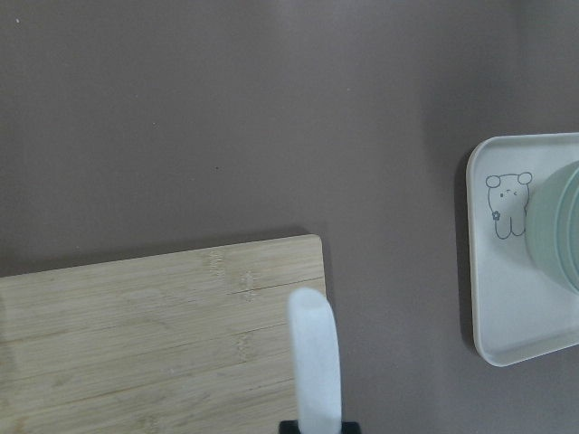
[request] Does the spot at 61,104 or the spot at 420,201 sit farther from the camera?
[reply] the spot at 420,201
[request] camera-to-spot at 488,58 minus camera-to-spot at 24,279?
[reply] roughly 13.6 cm
[request] Quick check: how far is the spot at 61,104 from the spot at 552,248?
[reply] roughly 40.1 cm
